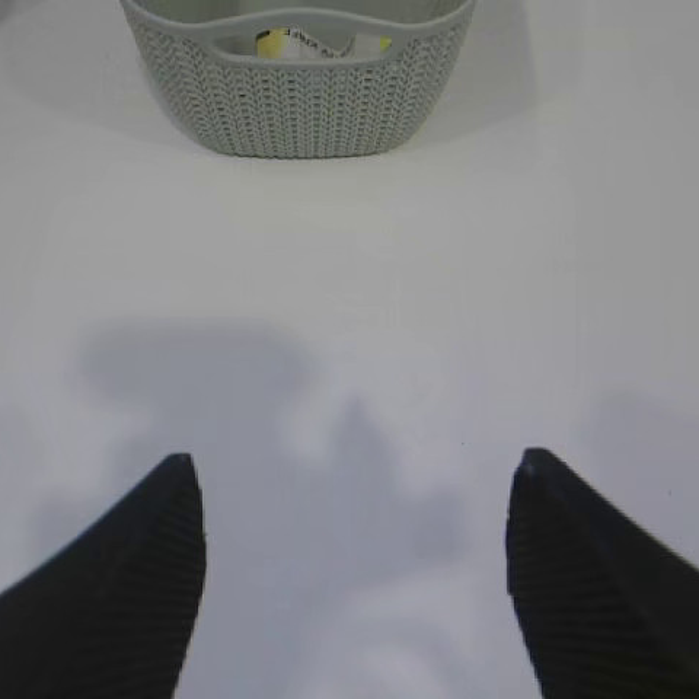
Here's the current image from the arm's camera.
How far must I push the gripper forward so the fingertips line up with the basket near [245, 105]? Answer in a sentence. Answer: The forward distance from the fingertips along the tool axis to the basket is 224mm.
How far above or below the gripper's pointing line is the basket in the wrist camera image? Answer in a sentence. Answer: Seen from the wrist camera, the basket sits off the gripper axis vertically, at 30mm up.
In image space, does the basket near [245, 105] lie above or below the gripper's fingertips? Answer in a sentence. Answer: In the photo, the basket near [245, 105] is above the gripper's fingertips.
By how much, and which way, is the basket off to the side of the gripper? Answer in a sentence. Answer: The lateral move that lines the hand up with the basket is 42mm to the left.
